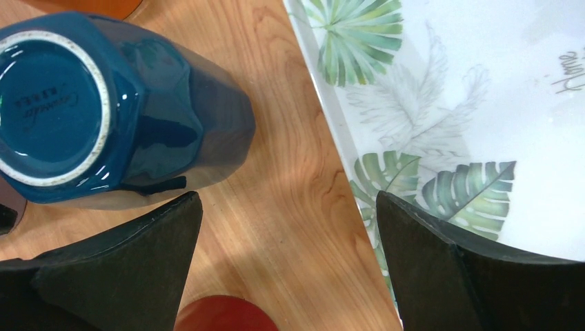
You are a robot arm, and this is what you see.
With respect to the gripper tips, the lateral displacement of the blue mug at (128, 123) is 4.2 cm to the left.
